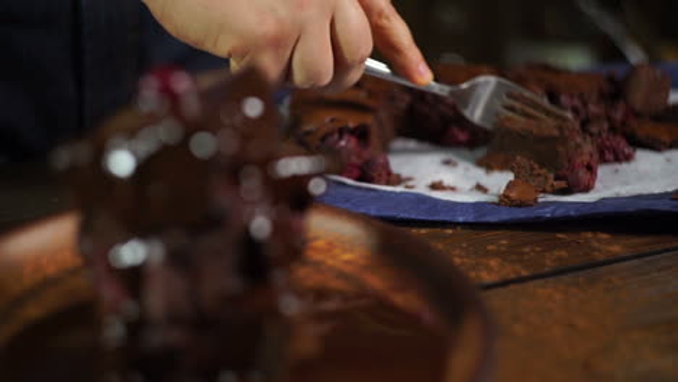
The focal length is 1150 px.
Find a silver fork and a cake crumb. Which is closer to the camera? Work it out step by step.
Silver fork: pixel (480, 97), depth ≈ 60.3 cm
Cake crumb: pixel (519, 194), depth ≈ 50.9 cm
Comparison: 50.9 < 60.3
Closer: cake crumb
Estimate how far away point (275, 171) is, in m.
0.347
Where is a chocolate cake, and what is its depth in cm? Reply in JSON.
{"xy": [510, 139], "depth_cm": 57.7}
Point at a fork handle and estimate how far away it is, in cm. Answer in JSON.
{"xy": [399, 80], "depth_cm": 57.5}
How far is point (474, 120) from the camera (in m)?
0.602
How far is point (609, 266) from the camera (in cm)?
44.8
